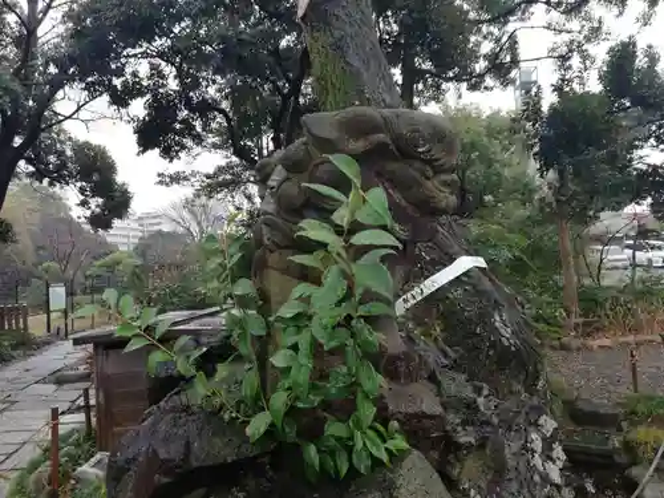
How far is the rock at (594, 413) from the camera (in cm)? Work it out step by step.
Endpoints: (568, 410), (620, 416)
Actual span ~ 34.3 cm
Apparent span = sqrt((620 - 568)**2 + (416 - 410)**2) = 52 px
Focal length ~ 540 px
Depth = focal length * actual span / apparent span = 540 * 34.3 / 52 = 356.2 cm
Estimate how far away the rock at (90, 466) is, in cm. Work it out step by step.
Endpoints: (74, 471), (106, 471)
Actual span ~ 15.9 cm
Apparent span = 106 - 74 = 32 px
Depth = focal length * actual span / apparent span = 540 * 15.9 / 32 = 268.3 cm
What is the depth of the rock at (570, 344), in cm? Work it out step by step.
Endpoints: (559, 343), (582, 343)
Actual span ~ 27.4 cm
Apparent span = 582 - 559 = 23 px
Depth = focal length * actual span / apparent span = 540 * 27.4 / 23 = 643.3 cm
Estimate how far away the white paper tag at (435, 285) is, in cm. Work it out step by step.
Endpoints: (394, 306), (482, 257)
Actual span ~ 27.2 cm
Apparent span = sqrt((482 - 394)**2 + (306 - 257)**2) = 101 px
Depth = focal length * actual span / apparent span = 540 * 27.2 / 101 = 145.4 cm
